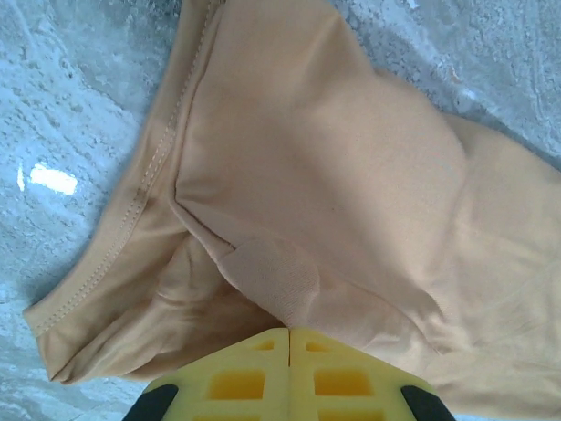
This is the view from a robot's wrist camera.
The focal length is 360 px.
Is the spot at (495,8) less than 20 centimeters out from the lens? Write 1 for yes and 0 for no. 1
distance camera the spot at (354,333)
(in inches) 6.3
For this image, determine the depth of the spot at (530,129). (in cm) 17.8
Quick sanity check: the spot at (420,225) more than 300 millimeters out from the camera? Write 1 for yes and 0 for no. 0
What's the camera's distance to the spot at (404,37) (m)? 0.143
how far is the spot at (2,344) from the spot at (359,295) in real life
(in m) 0.181
